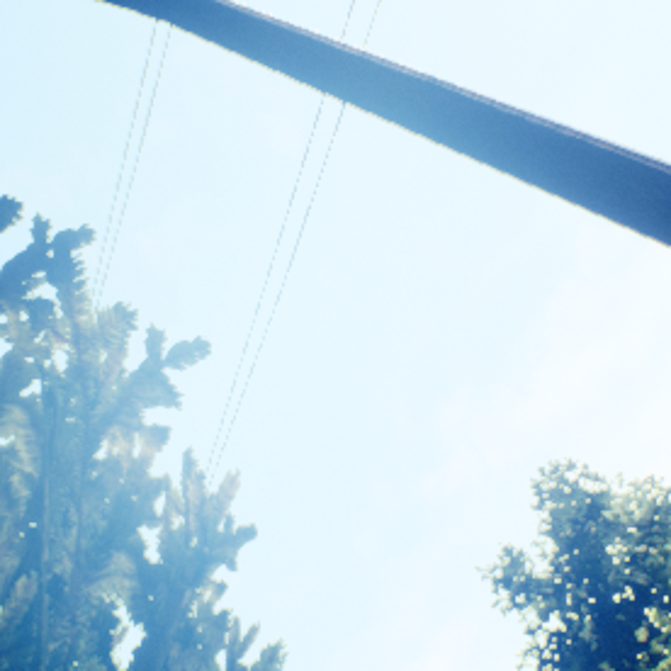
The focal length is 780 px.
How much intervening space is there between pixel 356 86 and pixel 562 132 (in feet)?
2.94

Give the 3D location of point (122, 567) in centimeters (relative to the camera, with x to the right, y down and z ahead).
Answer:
(-73, 79, 263)

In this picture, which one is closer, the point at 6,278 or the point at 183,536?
the point at 183,536

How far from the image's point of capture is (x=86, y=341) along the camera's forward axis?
2724mm

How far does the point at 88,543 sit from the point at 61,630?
0.28m

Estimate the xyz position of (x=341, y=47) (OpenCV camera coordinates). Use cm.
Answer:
(2, -114, 307)

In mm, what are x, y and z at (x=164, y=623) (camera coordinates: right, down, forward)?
(-598, 1002, 2692)

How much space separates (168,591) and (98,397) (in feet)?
2.69

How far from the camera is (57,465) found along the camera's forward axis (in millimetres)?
2546

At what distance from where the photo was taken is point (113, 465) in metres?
3.27

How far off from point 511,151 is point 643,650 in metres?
86.1

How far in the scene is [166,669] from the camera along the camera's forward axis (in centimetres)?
266

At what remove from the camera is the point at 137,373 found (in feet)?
9.21

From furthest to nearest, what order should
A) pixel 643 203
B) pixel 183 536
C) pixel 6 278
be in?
pixel 6 278 → pixel 183 536 → pixel 643 203

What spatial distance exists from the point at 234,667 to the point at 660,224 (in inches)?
93.5

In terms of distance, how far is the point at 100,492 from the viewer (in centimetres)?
325

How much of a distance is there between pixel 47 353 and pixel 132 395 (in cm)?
63

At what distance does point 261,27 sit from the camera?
337 centimetres

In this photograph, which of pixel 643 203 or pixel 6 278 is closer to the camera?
pixel 643 203

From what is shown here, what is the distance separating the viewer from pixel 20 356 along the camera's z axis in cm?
312

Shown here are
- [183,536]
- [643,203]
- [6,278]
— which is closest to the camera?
[643,203]

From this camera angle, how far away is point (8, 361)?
3084mm
